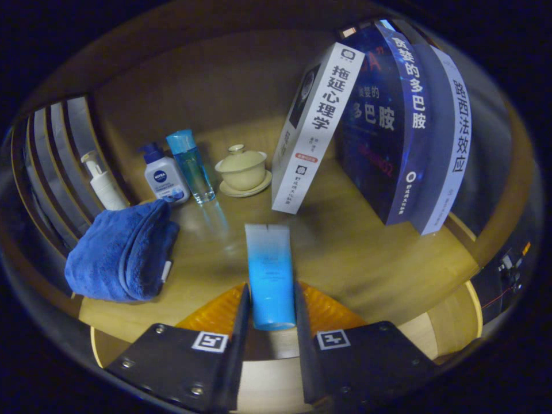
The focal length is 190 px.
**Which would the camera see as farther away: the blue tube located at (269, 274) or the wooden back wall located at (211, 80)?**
the wooden back wall

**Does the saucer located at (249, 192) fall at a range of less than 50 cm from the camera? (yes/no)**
yes

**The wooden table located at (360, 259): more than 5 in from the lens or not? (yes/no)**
yes

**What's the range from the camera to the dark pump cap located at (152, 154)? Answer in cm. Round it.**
25 cm

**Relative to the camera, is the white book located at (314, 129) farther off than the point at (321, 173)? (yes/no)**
no

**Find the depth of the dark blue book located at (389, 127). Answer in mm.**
143 mm

